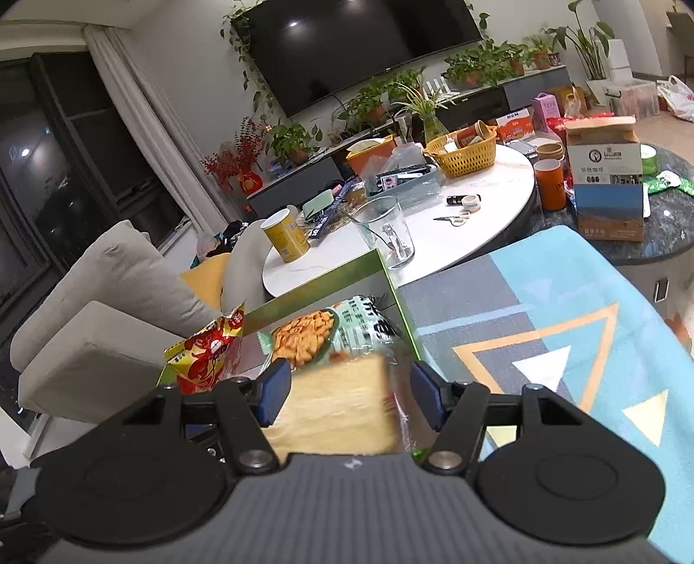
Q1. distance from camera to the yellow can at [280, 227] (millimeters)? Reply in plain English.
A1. The range from the camera to the yellow can at [280, 227] is 764mm.

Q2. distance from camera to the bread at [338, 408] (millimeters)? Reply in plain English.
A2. The range from the camera to the bread at [338, 408] is 191mm.

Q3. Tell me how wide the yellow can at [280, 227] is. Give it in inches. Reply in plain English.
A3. A grasp on the yellow can at [280, 227] requires a jaw opening of about 3.0in.

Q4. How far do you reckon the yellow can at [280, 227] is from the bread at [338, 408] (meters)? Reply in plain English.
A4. The Euclidean distance from the yellow can at [280, 227] to the bread at [338, 408] measures 0.636m.

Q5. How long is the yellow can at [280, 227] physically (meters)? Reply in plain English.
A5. Physically, the yellow can at [280, 227] is about 0.127m in length.

